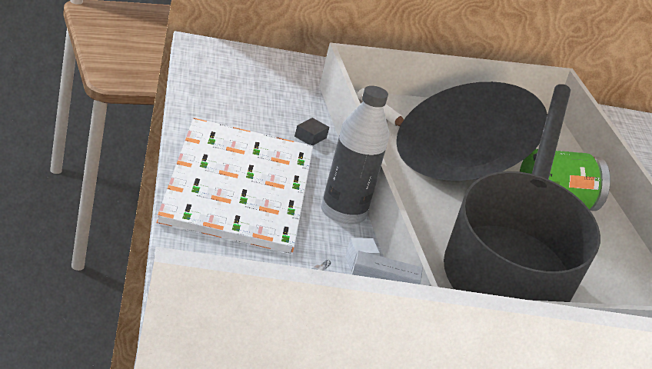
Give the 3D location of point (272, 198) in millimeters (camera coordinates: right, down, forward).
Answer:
(-68, 18, 1579)

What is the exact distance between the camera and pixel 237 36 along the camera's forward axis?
201.8 cm

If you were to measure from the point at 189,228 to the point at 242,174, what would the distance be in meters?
0.14

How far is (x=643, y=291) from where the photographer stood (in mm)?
1603

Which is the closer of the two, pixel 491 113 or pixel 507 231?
pixel 507 231

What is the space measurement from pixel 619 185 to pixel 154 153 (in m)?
0.80

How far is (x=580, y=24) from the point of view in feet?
6.69

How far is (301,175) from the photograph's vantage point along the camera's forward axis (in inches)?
64.54

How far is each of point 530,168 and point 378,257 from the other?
0.40m

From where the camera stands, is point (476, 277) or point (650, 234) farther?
point (650, 234)

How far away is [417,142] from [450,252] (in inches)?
12.46

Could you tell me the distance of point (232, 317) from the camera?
3.297ft

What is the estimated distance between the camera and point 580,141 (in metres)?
1.90

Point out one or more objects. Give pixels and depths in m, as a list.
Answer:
- pot (523, 229): 1.596 m
- plate (471, 131): 1.786 m

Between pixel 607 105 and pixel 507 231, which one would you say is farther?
pixel 607 105

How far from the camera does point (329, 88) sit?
1.83m

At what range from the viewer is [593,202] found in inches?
66.65

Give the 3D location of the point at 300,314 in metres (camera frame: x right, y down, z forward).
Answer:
(-0.021, 0.105, 1.007)
